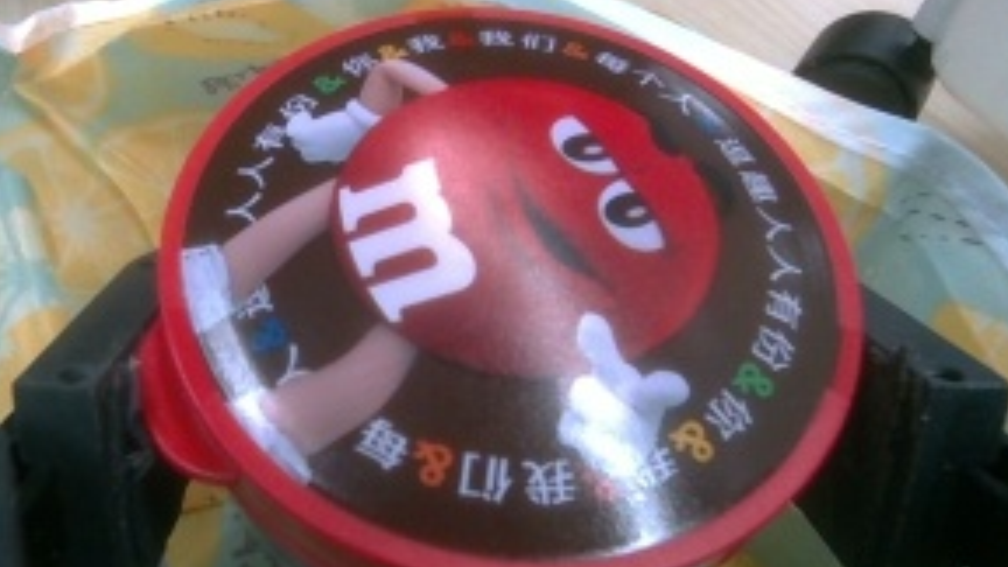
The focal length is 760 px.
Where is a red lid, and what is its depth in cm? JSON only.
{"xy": [502, 355], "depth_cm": 6.2}
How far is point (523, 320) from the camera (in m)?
0.06
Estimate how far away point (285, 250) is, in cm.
6.9
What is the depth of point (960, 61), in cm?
18.8
